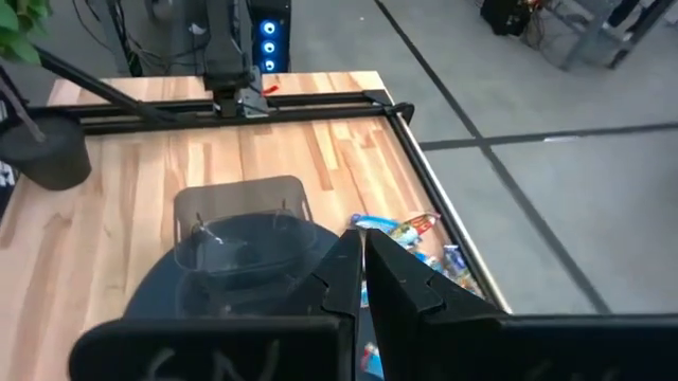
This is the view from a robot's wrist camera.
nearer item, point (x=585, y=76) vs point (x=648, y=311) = point (x=648, y=311)
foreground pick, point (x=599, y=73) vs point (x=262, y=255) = point (x=262, y=255)
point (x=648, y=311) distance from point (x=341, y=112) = 1.78 meters
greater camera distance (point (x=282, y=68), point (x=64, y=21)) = point (x=282, y=68)
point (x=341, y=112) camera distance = 0.80 meters
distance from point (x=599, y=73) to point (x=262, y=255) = 3.66 meters
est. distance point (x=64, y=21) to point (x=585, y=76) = 3.69 meters
